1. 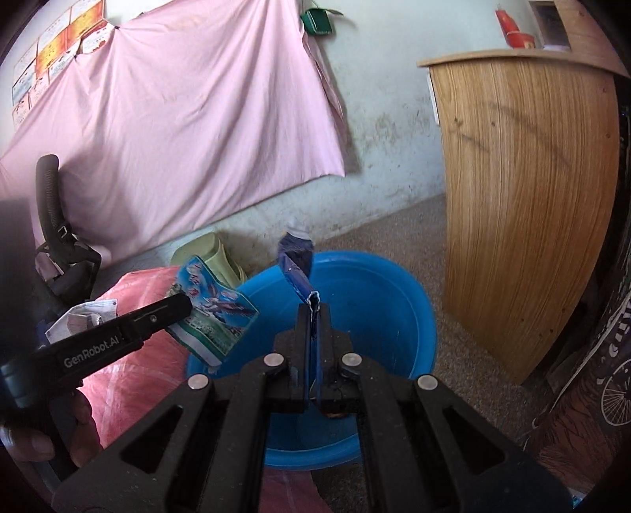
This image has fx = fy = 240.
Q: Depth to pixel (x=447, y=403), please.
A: Looks like 54 mm.
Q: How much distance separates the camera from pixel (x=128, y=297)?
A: It's 288 mm away.
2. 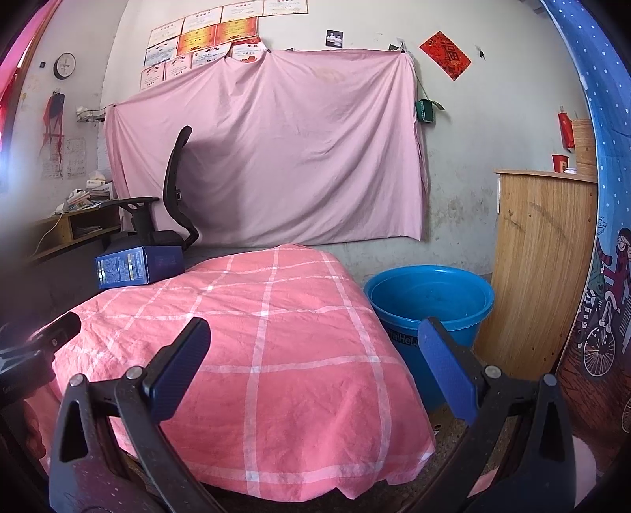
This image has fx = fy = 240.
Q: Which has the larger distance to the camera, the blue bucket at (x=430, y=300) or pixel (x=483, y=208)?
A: The farther one is pixel (x=483, y=208).
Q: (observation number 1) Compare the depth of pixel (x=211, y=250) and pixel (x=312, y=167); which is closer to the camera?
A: Closer: pixel (x=211, y=250)
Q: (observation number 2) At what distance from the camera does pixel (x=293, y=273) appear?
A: That's 412 mm.
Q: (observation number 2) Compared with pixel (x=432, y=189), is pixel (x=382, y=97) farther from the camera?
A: No.
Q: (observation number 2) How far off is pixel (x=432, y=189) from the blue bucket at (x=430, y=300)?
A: Around 979 mm, point to point.
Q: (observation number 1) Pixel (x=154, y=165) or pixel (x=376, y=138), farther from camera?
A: Pixel (x=376, y=138) lies farther out.
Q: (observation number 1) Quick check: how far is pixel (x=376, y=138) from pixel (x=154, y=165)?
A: roughly 1034 mm
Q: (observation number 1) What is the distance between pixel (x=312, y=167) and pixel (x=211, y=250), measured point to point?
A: Close to 561 mm.
